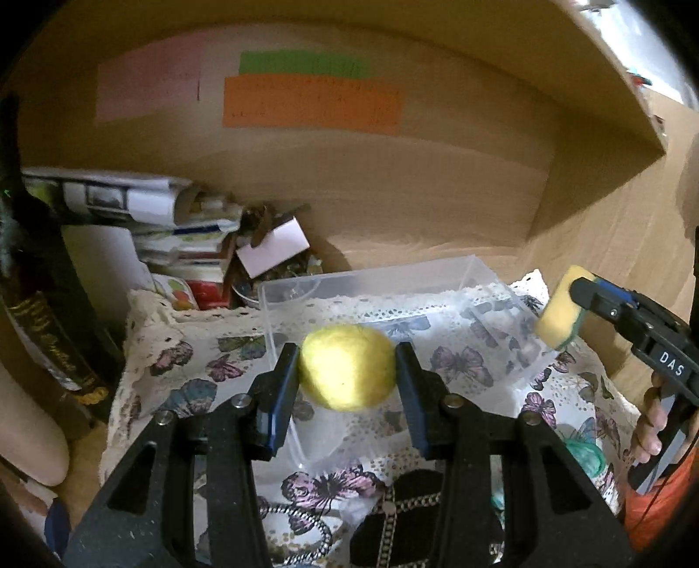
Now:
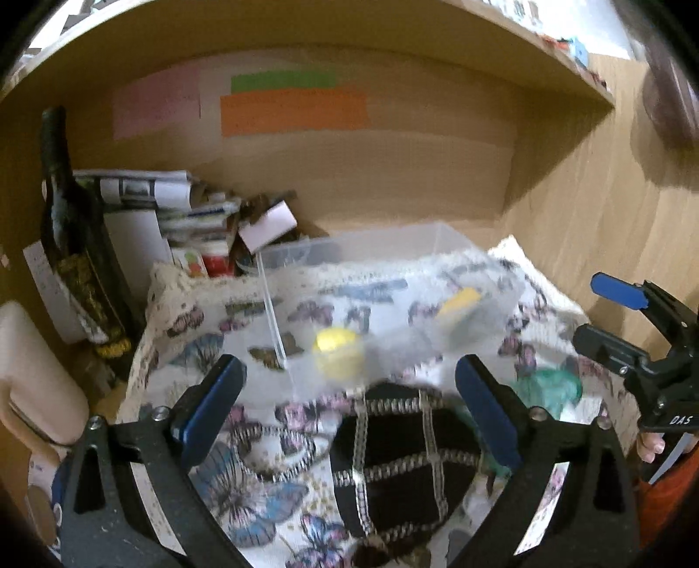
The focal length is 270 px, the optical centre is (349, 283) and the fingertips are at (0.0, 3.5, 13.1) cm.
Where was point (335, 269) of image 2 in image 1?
[350, 303]
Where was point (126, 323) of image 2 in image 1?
[100, 368]
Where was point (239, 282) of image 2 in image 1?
[235, 316]
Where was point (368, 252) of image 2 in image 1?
[389, 286]
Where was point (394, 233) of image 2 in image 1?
[419, 267]
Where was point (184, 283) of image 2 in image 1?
[168, 314]
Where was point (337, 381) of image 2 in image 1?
[352, 449]
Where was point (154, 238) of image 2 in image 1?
[129, 261]
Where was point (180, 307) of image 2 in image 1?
[164, 341]
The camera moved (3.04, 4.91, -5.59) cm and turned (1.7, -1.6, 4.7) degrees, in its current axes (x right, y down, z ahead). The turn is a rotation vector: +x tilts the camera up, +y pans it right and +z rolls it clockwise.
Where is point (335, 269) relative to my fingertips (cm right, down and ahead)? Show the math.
Match in image 1: (350, 303)
Lens distortion: small
Corrected for the turn = (350, 303) rotated by (-1.7, 1.6, -4.7) degrees = (360, 311)
Disparity in y = 311 - 269 = 42 px
Pixels from centre = 311 - 283 = 28 px
Depth = (focal length × move down - pixels from centre × move ahead) / disparity = (270 × 4.91 - 28 × (-5.59)) / 42 = (1325.7 - (-156.52)) / 42 = 1482.22 / 42 = 35.3 cm
Right of the camera = (x - centre x) × depth / focal length = (335 - 349) × 35.3 / 270 = -1.8 cm
Down from the camera = (y - centre y) × depth / focal length = (269 - 283) × 35.3 / 270 = -1.8 cm
From the fingertips = (right, down, depth) - fingertips = (-1.8, -1.8, 35.3) - (0.0, 3.5, 13.1) = (-1.8, -5.3, 22.2) cm
Between the fingers? no
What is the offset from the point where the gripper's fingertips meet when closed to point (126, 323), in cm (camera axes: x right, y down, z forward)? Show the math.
Match in image 1: (100, 368)
Lens distortion: too large to triangulate
Depth ≈ 19.6 cm
Right of the camera ≈ -22.0 cm
Down from the camera ≈ 4.0 cm
From the fingertips = (right, down, depth) - fingertips = (-22.0, 4.0, 19.6) - (0.0, 3.5, 13.1) = (-22.0, 0.5, 6.5) cm
Between the fingers? no
